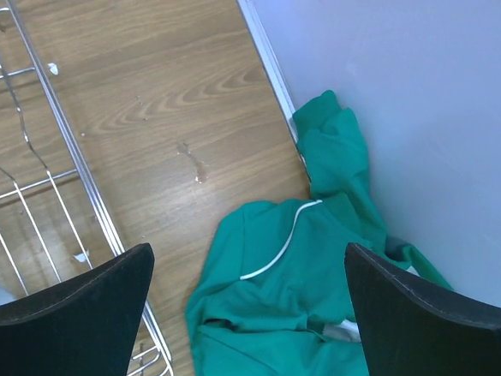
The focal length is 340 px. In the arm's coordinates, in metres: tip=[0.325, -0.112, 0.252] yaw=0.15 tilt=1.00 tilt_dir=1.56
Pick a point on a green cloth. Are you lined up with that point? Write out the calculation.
Green cloth: pixel (261, 353)
Where the gripper would land if lowered vertically: (205, 248)
Gap right in the image ≈ 0.045 m
Gap up in the image ≈ -0.094 m
Image right, in the arm's axes = (cos(yaw), sin(yaw)) = (cos(0.15), sin(0.15)) = (0.989, 0.149)
Image up, in the arm's axes = (-sin(yaw), cos(yaw)) = (-0.149, 0.989)
Move = gap right * image right + gap up * image up = 0.045 * (0.989, 0.149) + (-0.094) * (-0.149, 0.989) = (0.059, -0.086) m
Target = tip + move = (0.325, -0.112) + (0.059, -0.086) = (0.384, -0.198) m
Distance to move = sqrt(0.059^2 + (-0.086)^2) = 0.104 m
Lined up (within 0.02 m)? 0.104 >= 0.02, so no
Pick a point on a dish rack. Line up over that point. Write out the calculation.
Dish rack: pixel (46, 211)
Where the gripper would land if lowered vertically: (205, 248)
Gap right in the image ≈ -0.163 m
Gap up in the image ≈ 0.039 m
Image right, in the arm's axes = (cos(yaw), sin(yaw)) = (cos(0.15), sin(0.15)) = (0.989, 0.149)
Image up, in the arm's axes = (-sin(yaw), cos(yaw)) = (-0.149, 0.989)
Move = gap right * image right + gap up * image up = -0.163 * (0.989, 0.149) + 0.039 * (-0.149, 0.989) = (-0.167, 0.014) m
Target = tip + move = (0.325, -0.112) + (-0.167, 0.014) = (0.158, -0.098) m
Distance to move = sqrt((-0.167)^2 + 0.014^2) = 0.168 m
Already lined up (within 0.02 m)? 0.168 >= 0.02, so no
